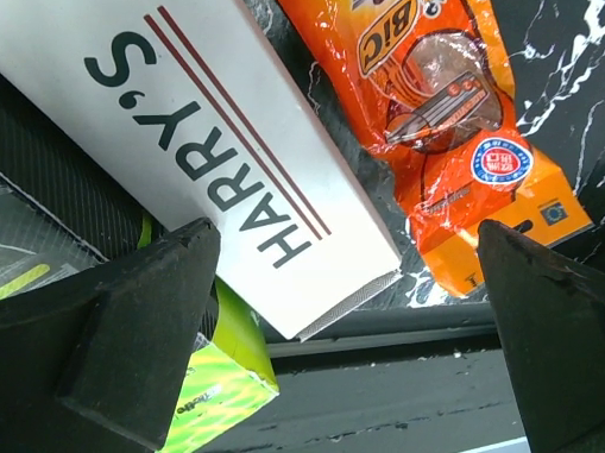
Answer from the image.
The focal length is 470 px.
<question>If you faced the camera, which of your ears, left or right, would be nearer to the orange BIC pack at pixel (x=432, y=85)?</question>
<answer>left</answer>
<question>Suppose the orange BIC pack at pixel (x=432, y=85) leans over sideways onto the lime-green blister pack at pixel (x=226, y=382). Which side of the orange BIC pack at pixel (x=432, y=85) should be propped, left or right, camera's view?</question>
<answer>left</answer>
